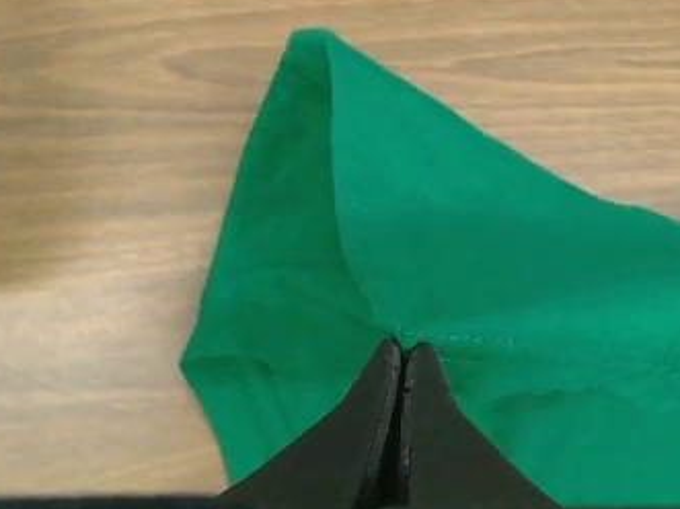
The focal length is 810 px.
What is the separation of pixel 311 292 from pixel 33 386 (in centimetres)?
10.3

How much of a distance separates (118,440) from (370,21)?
0.609 ft

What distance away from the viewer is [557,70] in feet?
1.085

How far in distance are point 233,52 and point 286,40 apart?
21 millimetres

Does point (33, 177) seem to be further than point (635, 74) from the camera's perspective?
No

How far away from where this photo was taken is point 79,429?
299mm

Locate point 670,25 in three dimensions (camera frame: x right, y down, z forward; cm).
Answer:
(14.6, -10.1, 33.9)

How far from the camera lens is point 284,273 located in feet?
0.985

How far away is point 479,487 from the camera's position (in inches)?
3.15

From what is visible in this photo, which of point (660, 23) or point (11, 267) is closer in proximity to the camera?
point (11, 267)

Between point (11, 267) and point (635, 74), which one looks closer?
point (11, 267)

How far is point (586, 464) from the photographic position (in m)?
0.314

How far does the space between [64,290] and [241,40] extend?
4.48 inches

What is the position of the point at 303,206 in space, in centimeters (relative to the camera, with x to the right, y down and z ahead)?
(-1.3, -1.8, 30.5)

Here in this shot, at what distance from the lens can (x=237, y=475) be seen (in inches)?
11.83

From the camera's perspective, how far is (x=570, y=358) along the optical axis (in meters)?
0.298

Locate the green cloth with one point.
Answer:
[457,249]

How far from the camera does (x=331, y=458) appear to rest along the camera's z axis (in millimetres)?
91
